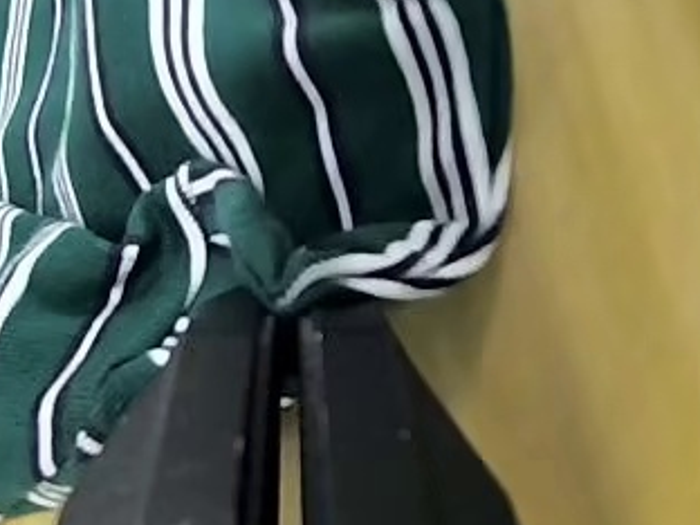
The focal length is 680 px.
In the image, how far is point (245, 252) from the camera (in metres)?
0.09

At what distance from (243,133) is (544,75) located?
0.159ft

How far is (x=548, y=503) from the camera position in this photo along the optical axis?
0.320 ft

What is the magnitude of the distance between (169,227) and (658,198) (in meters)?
0.07

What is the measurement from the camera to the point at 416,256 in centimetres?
9.1

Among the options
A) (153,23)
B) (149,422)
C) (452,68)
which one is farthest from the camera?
(153,23)

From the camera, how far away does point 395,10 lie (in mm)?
101

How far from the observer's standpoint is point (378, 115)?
10.0cm

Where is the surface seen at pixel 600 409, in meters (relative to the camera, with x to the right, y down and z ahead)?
(0.033, 0.019, 0.098)

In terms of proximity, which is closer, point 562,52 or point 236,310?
point 236,310

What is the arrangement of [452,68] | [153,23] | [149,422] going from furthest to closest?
1. [153,23]
2. [452,68]
3. [149,422]

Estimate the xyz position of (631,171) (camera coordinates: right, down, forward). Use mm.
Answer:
(40, -13, 103)

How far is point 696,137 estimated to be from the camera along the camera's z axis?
0.328 feet

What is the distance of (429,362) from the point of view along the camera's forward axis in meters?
0.11

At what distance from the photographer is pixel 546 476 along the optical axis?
9.8 cm

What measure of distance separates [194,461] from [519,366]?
2.22 inches

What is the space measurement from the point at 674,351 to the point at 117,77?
105mm

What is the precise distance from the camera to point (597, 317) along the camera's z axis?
100 mm

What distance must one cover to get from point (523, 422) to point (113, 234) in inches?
3.05

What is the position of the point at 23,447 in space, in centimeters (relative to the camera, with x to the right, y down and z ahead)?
(-5.6, 3.2, 11.3)

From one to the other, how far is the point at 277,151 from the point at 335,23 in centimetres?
2.2

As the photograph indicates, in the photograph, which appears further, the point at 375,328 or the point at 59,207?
the point at 59,207

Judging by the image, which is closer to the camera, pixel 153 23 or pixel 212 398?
pixel 212 398
